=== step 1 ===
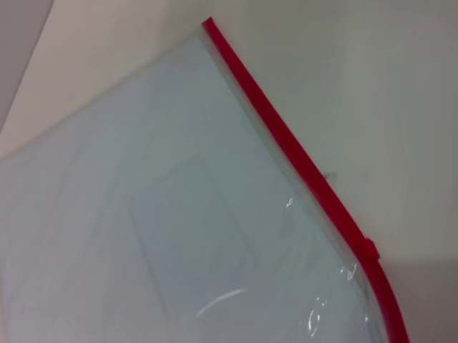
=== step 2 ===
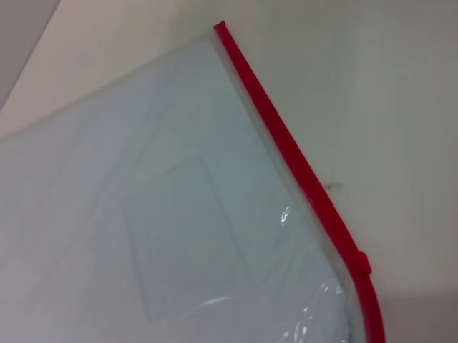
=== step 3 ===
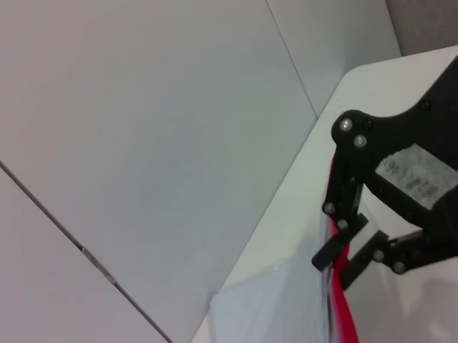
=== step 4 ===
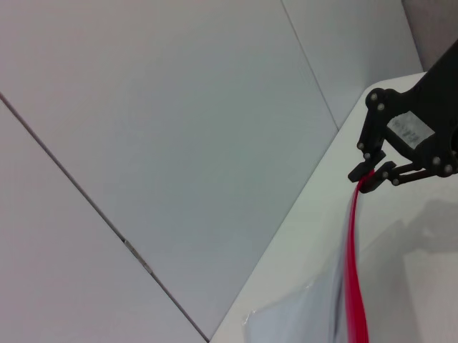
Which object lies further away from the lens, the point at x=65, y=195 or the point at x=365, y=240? point at x=365, y=240
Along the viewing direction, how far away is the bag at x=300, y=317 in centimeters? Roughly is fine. 45
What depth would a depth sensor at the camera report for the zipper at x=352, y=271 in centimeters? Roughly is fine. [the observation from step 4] 46
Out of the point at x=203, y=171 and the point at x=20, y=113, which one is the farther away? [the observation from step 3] point at x=203, y=171
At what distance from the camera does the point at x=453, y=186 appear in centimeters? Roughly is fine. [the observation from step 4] 49
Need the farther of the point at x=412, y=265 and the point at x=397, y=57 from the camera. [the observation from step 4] point at x=397, y=57
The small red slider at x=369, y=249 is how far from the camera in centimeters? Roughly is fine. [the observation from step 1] 23
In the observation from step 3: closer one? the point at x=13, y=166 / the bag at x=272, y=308 point at x=13, y=166
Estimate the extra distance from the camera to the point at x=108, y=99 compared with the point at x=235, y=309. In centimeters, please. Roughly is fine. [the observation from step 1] 12
